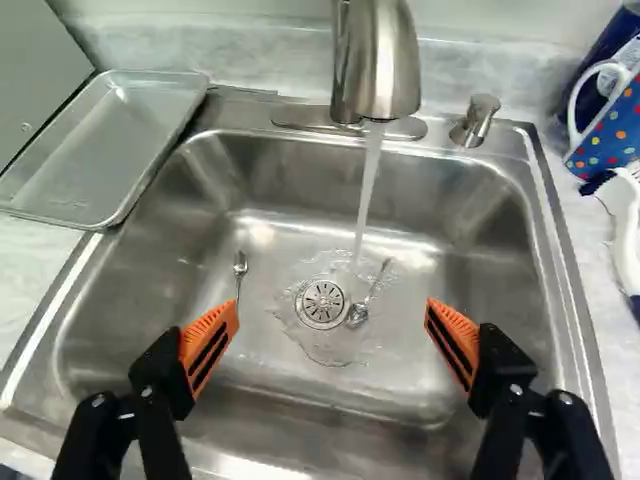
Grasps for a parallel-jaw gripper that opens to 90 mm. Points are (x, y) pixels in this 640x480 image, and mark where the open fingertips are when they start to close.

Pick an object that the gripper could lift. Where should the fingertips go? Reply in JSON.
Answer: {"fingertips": [[455, 108], [496, 133]]}

